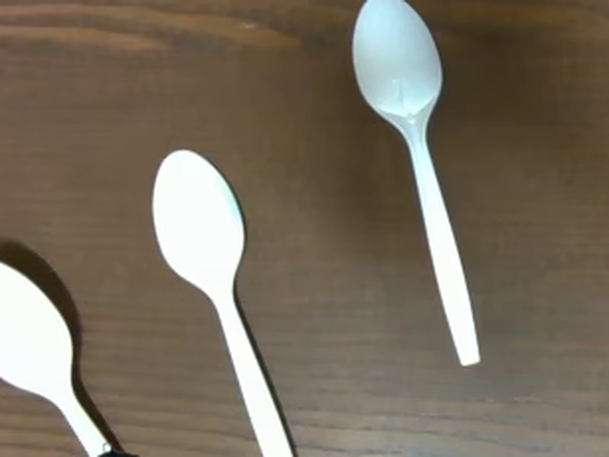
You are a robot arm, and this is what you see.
Q: If I'm looking through this camera, how far away is point (483, 289) (centimetres)? Answer in a sentence.
A: From the viewpoint of this photo, point (483, 289) is 26.8 cm away.
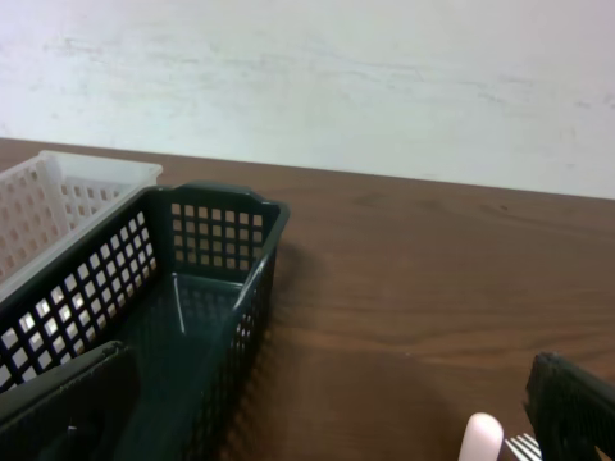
Q: If I'm looking through this camera, how far away is point (582, 334) (centimetres)? Answer in a sentence.
A: From the viewpoint of this photo, point (582, 334) is 35.0 cm away.
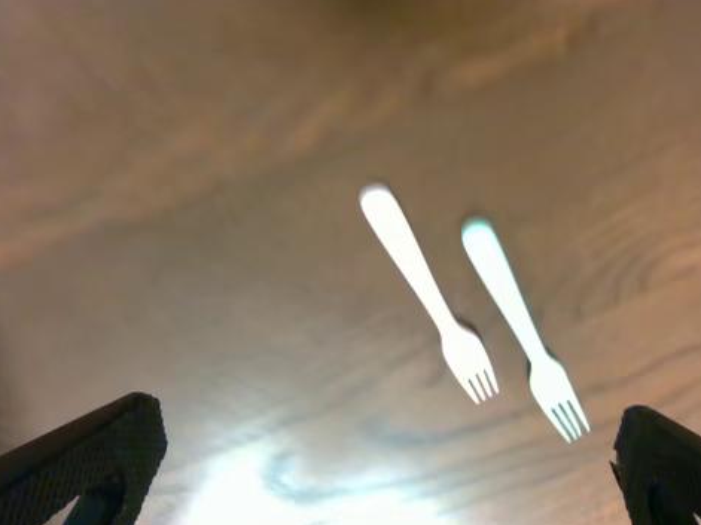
Q: If I'm looking through this camera, how far away is point (466, 42) (centimetres)? Answer in a sentence.
A: From the viewpoint of this photo, point (466, 42) is 32.3 cm away.
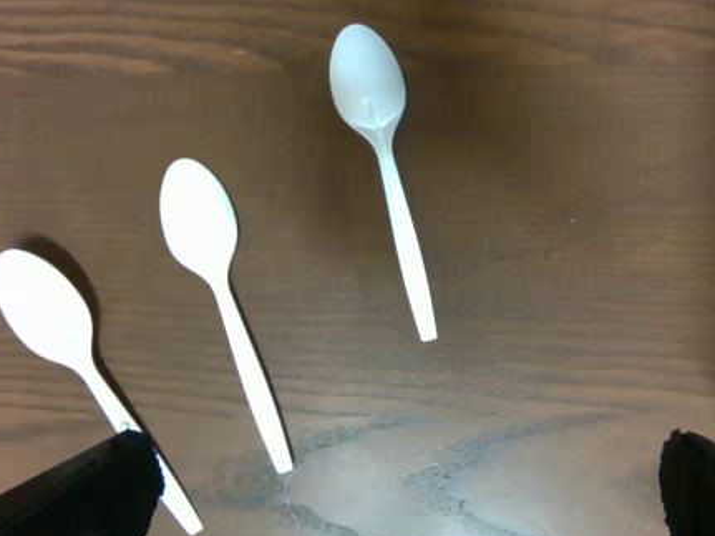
Q: If I'm looking through this camera, how far away is point (478, 268) (centimetres)? Answer in a sentence.
A: From the viewpoint of this photo, point (478, 268) is 27.1 cm away.
